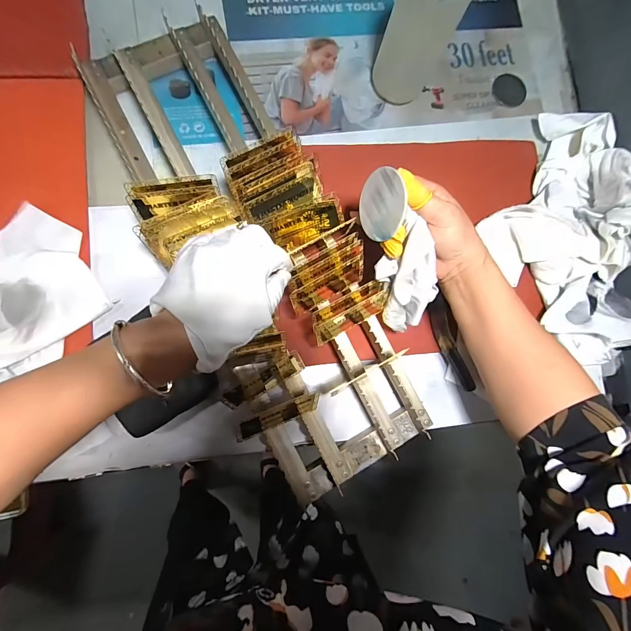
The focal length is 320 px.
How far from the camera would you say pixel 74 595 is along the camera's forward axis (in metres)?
1.048

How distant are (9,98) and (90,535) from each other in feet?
4.296

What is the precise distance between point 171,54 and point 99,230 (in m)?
0.236

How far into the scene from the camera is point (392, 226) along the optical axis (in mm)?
281

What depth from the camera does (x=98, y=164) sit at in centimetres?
39.5

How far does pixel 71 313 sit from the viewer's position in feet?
1.172

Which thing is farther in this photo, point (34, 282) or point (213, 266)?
point (34, 282)

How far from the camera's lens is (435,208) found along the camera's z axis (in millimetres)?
274

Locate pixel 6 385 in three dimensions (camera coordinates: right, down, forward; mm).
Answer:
(-184, 42, 192)

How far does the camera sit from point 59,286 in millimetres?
357

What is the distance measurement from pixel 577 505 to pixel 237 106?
53.1cm

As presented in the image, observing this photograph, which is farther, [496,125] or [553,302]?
[496,125]

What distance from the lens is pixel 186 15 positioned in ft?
1.407

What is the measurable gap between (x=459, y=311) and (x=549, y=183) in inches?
10.08

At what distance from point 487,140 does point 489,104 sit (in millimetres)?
65

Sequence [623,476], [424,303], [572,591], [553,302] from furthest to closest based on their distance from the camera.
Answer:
1. [553,302]
2. [424,303]
3. [623,476]
4. [572,591]

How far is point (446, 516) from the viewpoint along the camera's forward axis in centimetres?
121.3

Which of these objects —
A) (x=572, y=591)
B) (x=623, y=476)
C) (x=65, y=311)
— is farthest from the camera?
(x=65, y=311)

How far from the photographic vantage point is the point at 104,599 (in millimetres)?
1083

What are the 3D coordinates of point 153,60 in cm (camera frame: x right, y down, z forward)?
(-19.7, -31.0, 39.2)

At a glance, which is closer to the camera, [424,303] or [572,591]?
[572,591]

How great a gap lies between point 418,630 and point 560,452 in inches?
6.77

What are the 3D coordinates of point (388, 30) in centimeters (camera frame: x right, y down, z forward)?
(9.1, -35.4, 40.1)
